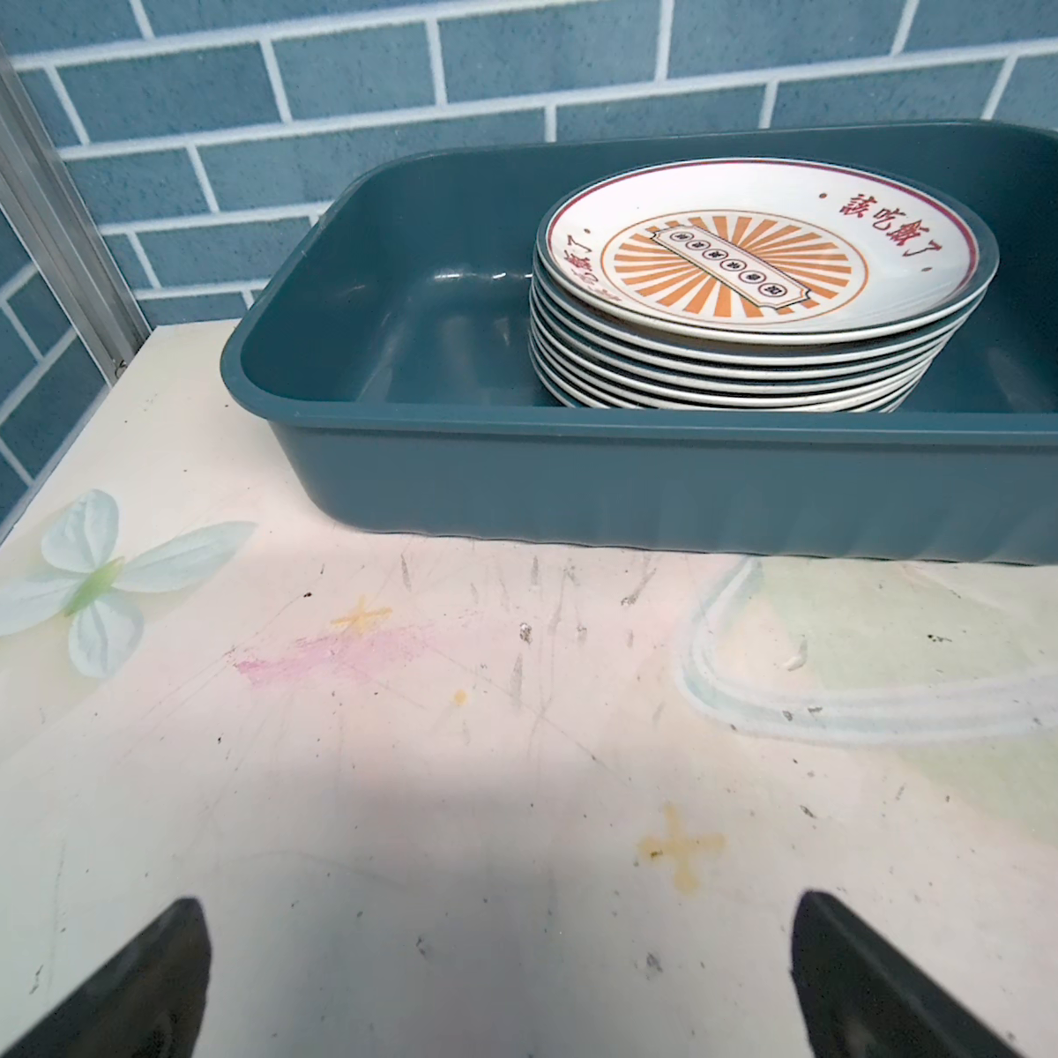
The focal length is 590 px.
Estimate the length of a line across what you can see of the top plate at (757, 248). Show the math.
Real span ≈ 18.2 cm
Edges: (540, 251), (995, 251)
Span in the image = 995 − 540 = 455 px
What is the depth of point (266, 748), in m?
0.20
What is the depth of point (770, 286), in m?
0.26
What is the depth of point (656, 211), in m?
0.30
